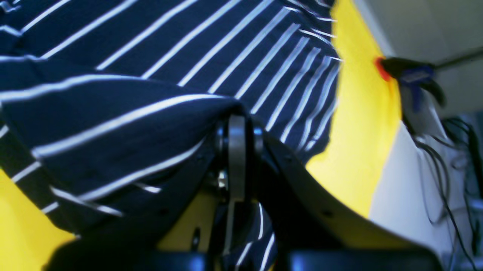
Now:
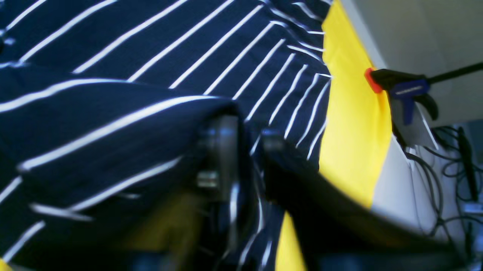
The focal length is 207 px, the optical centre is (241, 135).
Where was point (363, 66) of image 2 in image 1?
[373, 54]
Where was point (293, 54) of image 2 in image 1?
[307, 38]
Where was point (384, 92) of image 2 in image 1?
[393, 79]
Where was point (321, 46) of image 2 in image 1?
[331, 32]
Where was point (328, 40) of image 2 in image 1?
[339, 28]
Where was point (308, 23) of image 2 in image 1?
[318, 10]
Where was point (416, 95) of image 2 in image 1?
[424, 82]
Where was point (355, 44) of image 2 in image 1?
[365, 33]
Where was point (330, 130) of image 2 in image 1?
[341, 112]
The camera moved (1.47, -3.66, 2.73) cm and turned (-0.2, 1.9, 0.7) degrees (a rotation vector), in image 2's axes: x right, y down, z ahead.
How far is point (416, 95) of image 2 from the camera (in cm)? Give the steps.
Match in image 1: (424, 82)
Lens distortion: small
Without the rotation = (424, 82) rotated by (0.2, -1.9, -0.7) degrees = (412, 81)
Shift in y = 81 - 95 = -14 px
Pixels from centre = 81 - 135 = -54 px
Depth = (focal length * move down - pixels from centre * move ahead) / shift = (207 * (-3.66) - (-54) * 2.73) / (-14) = (-757.62 - (-147.42)) / (-14) = -610.2 / (-14) = 43.6 cm
